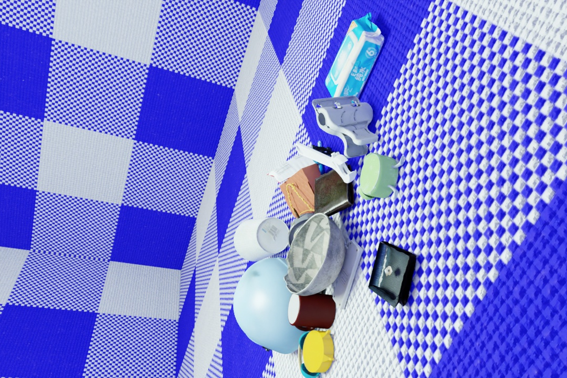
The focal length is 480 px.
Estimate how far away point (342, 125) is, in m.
0.98
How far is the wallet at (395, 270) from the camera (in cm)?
81.7
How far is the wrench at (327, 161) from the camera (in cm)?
110.9
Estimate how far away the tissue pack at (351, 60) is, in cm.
112.3
